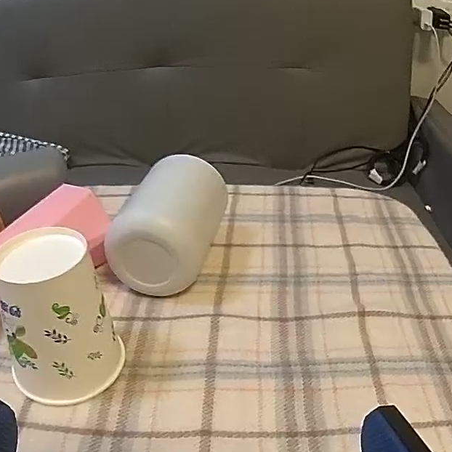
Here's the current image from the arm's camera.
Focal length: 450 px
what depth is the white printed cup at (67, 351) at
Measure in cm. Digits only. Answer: 22.7
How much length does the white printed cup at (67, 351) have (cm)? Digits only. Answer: 9.9
